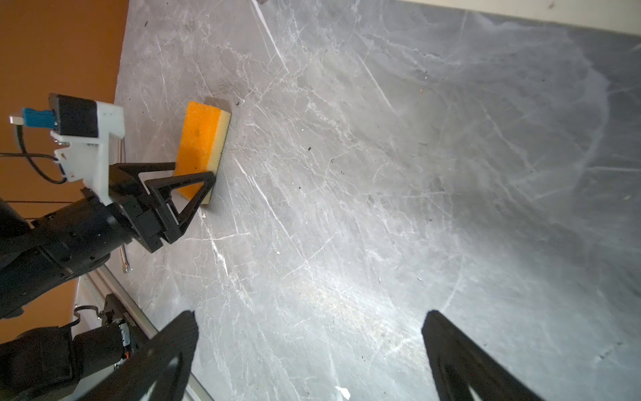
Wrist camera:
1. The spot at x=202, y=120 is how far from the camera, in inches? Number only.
11
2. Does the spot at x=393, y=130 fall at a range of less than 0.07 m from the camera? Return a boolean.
False
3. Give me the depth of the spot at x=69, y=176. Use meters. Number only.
0.22
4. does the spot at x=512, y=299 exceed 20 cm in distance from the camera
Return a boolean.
False
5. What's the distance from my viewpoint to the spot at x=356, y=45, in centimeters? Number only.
20
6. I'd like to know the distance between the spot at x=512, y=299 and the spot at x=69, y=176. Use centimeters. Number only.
38
